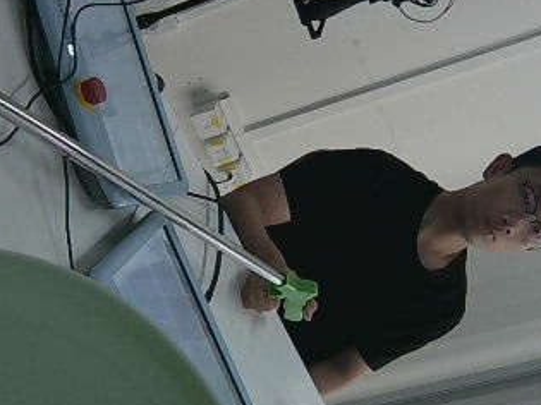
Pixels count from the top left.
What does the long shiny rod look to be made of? It looks like polished metal.
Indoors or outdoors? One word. Indoors
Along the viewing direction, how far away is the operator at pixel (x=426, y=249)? 5.2 feet.
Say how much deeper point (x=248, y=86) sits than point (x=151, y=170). 5.1 feet.
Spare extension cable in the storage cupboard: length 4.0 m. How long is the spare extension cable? 4.0 m
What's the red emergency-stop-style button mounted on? A light blue-grey panel or box
